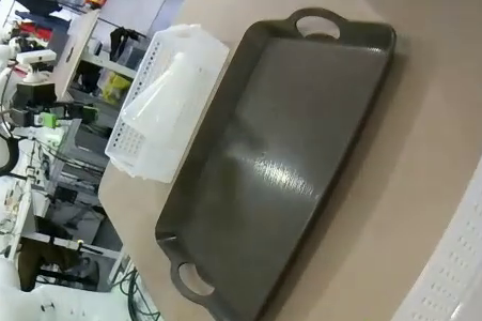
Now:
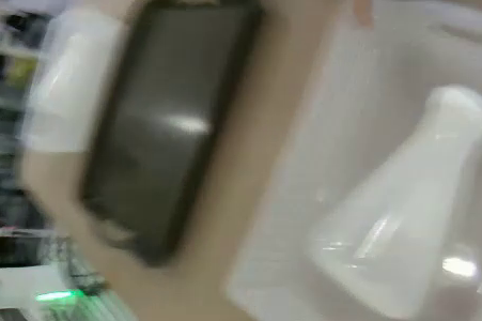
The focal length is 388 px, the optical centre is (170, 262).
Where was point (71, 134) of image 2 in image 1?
[159, 161]
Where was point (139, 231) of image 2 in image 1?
[218, 288]
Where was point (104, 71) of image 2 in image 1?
[205, 97]
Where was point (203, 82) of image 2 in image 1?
[323, 129]
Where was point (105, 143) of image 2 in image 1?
[196, 179]
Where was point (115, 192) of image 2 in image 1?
[199, 235]
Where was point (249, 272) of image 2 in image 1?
out of view
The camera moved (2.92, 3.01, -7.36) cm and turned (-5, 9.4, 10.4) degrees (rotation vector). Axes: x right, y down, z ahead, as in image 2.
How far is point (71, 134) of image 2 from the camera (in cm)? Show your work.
Match in image 1: (159, 161)
Lens distortion: too large to triangulate
Depth ~ 68.7 cm
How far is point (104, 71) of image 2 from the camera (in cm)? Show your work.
Match in image 1: (205, 97)
Lens distortion: too large to triangulate
Depth ~ 66.4 cm
